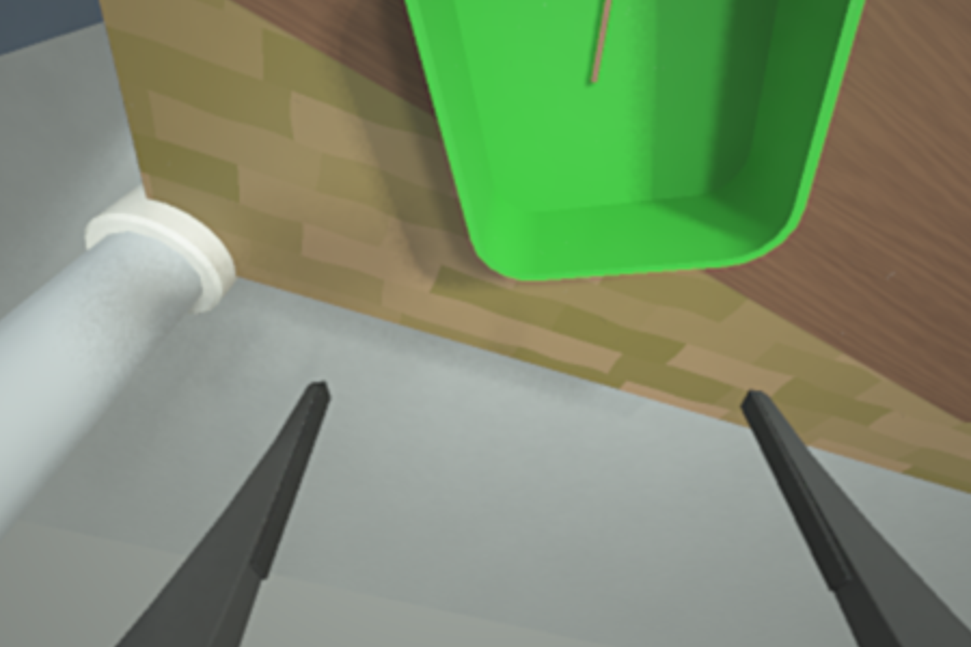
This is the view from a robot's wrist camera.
Q: How far does the hex key sit to either side of the jaws? Answer in a sentence.
A: The arm's lateral step to align the jaws with the hex key is 36 millimetres to the right.
Q: How far should the hand move laterally to line up with pixel column 862, row 102? Answer in a sentence.
A: Relative to the jaws, the side-to-side position of pixel column 862, row 102 is 162 millimetres to the right.
Q: From the tips of the fingers, how far is it to the bin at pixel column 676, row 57? Tell me briefly.
A: The bin lies roughly 182 millimetres from the fingertips.
Q: how far from pixel column 493, row 309 are the gripper tips right now
Answer in a sentence.
A: The separation between the fingertips and pixel column 493, row 309 measures 232 millimetres.
Q: How far in front of the tool tip does pixel column 862, row 102 sit along the gripper's pointing direction, ignoring sideways offset? Answer in a sentence.
A: The axial distance from the jaws to pixel column 862, row 102 is 159 millimetres.
